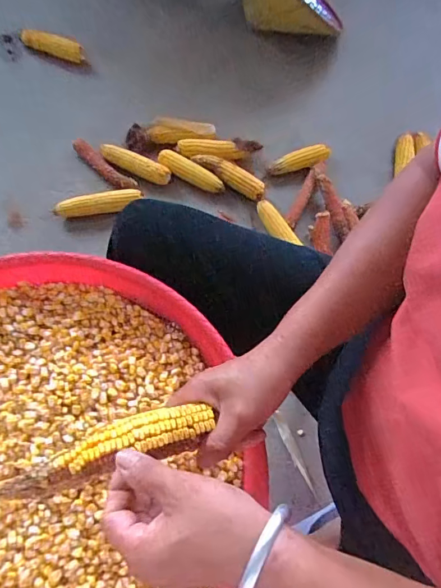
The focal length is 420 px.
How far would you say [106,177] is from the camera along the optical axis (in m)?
1.049

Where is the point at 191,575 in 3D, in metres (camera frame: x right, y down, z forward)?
(-0.018, 0.172, 0.255)

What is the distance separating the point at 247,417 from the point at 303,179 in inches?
33.56

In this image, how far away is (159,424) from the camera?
1.099 feet

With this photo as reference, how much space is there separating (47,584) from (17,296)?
0.297 metres

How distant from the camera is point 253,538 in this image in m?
0.246

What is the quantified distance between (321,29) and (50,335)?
1.481 m

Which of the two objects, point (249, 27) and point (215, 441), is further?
point (249, 27)

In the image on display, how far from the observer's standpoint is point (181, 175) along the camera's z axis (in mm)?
1063

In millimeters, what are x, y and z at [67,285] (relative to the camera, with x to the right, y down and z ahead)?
(-184, -10, 502)

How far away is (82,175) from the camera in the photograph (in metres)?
1.120

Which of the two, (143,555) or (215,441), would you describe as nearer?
(143,555)

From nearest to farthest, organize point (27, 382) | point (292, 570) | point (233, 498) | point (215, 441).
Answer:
point (292, 570) < point (233, 498) < point (215, 441) < point (27, 382)

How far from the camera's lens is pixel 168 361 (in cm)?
47.2

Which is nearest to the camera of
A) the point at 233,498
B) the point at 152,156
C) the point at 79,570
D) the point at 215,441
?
the point at 233,498

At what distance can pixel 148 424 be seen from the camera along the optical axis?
335 millimetres

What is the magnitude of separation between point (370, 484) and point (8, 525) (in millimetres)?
338

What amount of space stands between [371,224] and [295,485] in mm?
589

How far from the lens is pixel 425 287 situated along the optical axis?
269 mm

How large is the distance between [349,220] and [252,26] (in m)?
0.777

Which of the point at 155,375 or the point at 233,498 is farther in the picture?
the point at 155,375

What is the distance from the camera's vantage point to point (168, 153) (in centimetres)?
106.5

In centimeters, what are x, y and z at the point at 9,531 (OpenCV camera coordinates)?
(-19.9, 22.4, 39.6)
